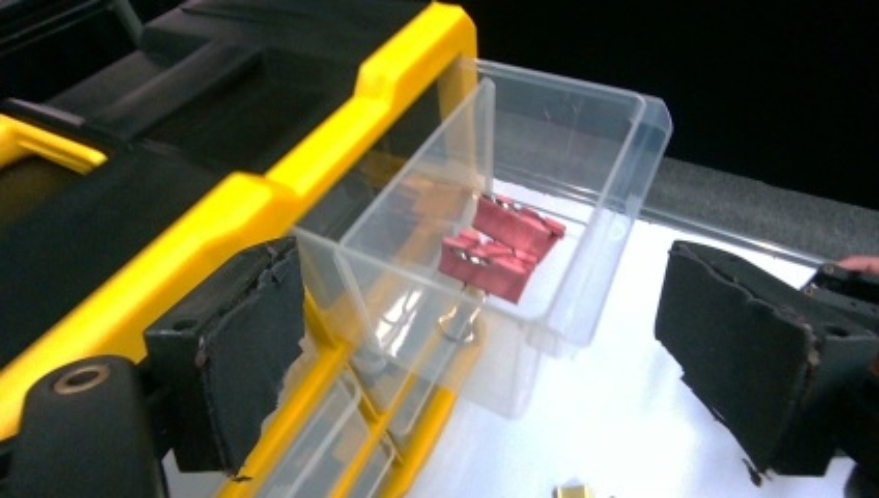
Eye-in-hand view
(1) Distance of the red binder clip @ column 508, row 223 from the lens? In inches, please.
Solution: It's about 8.8 in away.
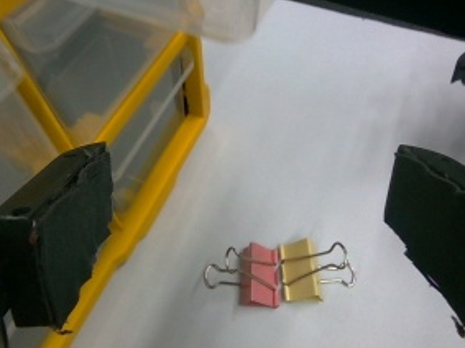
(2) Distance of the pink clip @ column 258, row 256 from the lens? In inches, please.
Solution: It's about 10.2 in away.
